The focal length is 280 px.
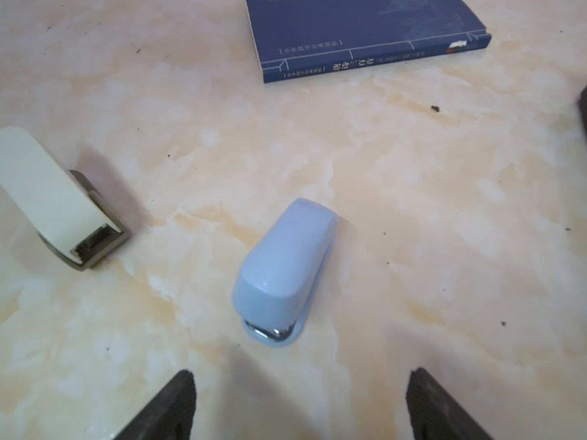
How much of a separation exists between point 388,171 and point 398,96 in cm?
6.7

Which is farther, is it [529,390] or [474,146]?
[474,146]

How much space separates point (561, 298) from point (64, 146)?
29.2 centimetres

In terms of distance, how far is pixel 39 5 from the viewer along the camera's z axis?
27.3 cm

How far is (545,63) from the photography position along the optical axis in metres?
0.22

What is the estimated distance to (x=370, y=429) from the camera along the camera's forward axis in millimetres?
106

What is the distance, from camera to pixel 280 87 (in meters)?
0.21

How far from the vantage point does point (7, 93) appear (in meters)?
0.21

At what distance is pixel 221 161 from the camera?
17.4 cm

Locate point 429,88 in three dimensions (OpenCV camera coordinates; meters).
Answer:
(0.100, -0.090, 0.205)

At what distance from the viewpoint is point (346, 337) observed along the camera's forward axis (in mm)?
123

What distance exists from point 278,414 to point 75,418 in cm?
8.1

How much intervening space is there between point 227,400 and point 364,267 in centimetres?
8.2

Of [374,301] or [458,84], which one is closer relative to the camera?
[374,301]

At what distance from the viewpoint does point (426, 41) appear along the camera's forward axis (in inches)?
8.56

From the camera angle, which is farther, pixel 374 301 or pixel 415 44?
pixel 415 44

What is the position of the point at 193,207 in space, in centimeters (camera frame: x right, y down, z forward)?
(-5.6, -0.6, 15.8)

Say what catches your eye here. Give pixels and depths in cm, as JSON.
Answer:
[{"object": "small light blue stapler", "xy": [287, 269], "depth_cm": 10.0}, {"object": "small cream stapler", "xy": [41, 183], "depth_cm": 12.4}]
